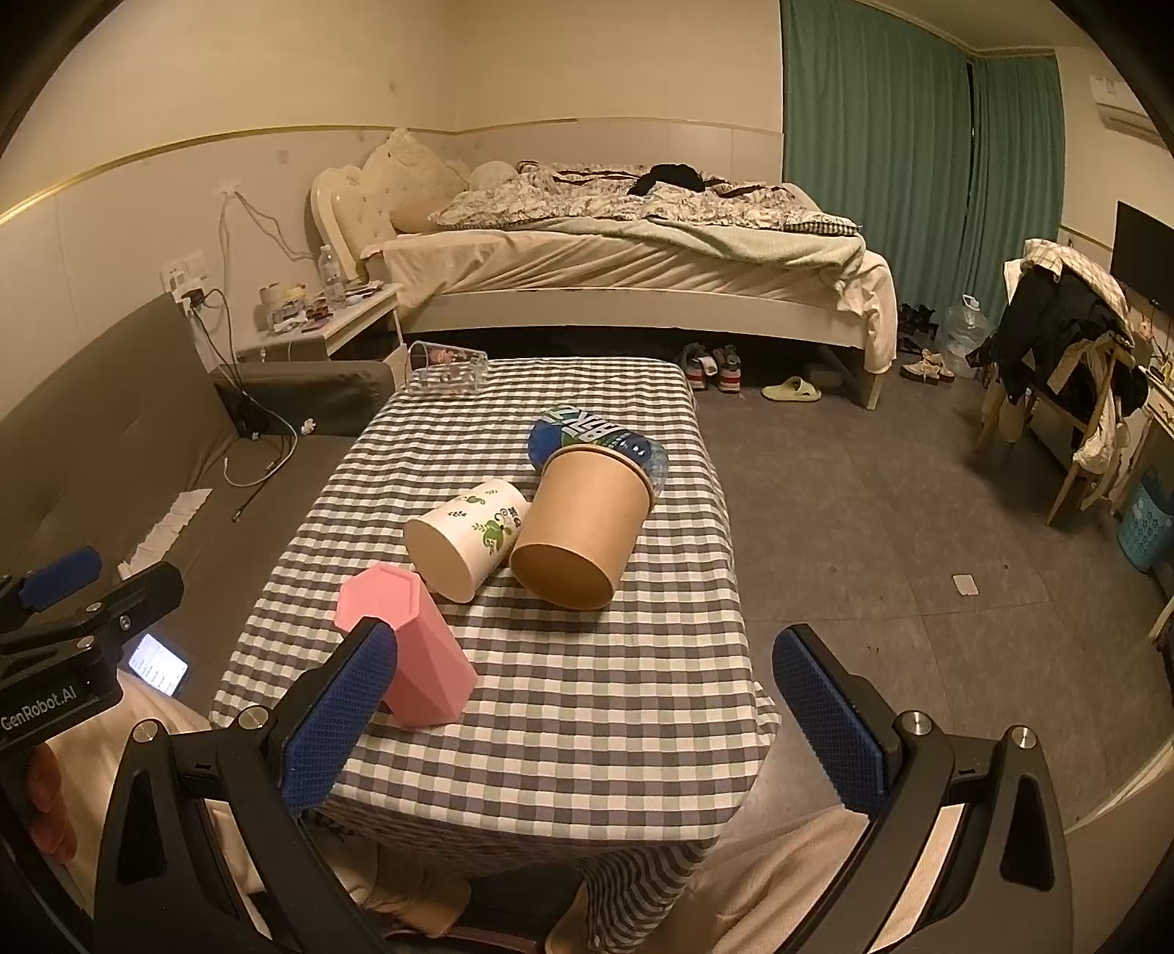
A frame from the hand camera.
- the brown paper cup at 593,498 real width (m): 0.074
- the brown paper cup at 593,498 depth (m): 0.297
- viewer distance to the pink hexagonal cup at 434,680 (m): 0.228
